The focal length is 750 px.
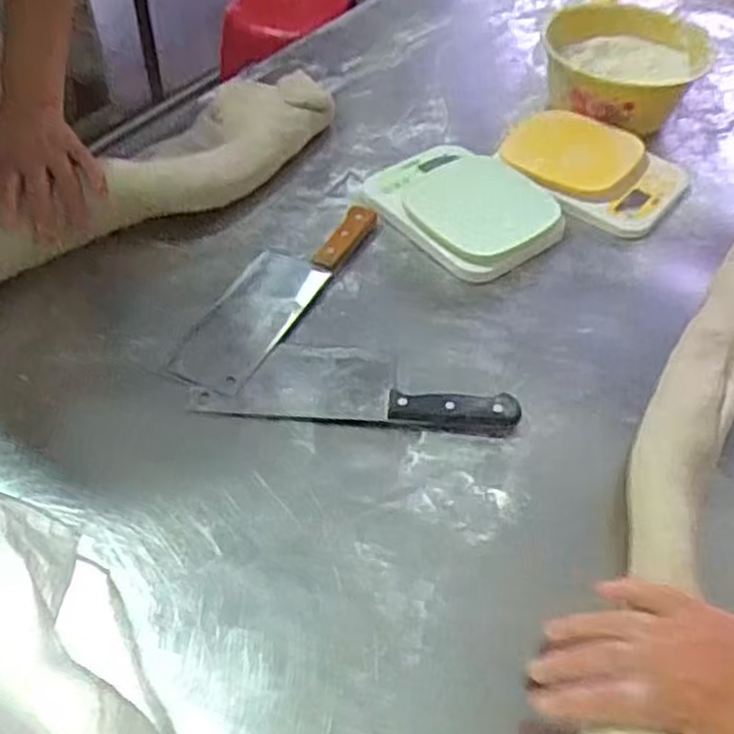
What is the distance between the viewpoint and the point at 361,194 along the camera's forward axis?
850 mm

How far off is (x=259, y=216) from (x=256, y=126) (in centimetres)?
15.0

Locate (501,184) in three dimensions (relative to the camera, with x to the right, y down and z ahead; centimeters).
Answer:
(15.0, -20.4, 84.5)

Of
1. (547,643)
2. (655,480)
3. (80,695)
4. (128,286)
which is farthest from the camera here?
(128,286)

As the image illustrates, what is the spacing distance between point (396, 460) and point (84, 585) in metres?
0.252

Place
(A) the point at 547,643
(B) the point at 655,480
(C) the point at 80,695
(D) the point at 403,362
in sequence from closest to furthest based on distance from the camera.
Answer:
(C) the point at 80,695 → (A) the point at 547,643 → (B) the point at 655,480 → (D) the point at 403,362

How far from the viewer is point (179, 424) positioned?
0.651 meters

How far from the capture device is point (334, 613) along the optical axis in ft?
1.760

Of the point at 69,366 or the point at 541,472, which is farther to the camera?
the point at 69,366

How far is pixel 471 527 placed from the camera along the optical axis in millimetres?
579

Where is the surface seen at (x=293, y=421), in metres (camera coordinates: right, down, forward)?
(-0.062, 0.046, 0.641)

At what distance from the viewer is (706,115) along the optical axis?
0.969 metres

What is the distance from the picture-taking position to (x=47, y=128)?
735mm

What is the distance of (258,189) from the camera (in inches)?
33.15

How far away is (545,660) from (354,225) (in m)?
0.470

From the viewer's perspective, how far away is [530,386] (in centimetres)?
66.7

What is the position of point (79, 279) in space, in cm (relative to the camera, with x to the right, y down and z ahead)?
(-28.7, -8.7, 75.1)

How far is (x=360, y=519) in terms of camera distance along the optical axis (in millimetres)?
585

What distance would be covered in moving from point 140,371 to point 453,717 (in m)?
0.390

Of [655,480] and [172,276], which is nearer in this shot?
[655,480]

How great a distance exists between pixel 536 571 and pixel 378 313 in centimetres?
29.2

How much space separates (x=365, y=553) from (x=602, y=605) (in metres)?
0.171

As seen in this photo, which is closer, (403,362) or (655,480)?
(655,480)
